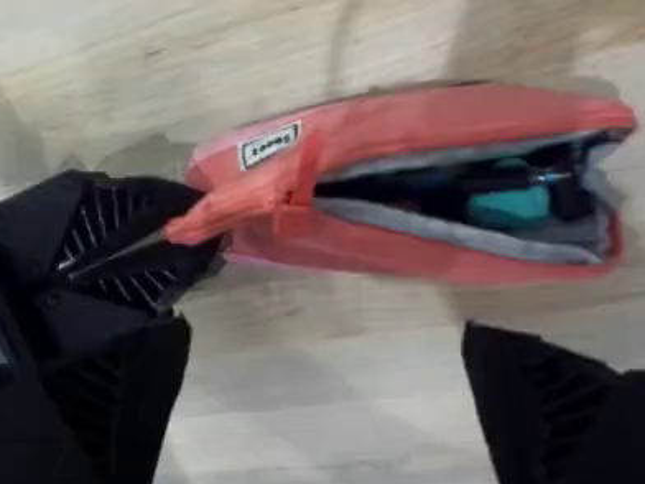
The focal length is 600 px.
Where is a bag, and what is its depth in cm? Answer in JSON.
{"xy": [445, 191], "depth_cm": 30.4}
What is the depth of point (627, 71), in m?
0.301
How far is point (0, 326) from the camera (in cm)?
28.1
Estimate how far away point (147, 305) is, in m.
0.299
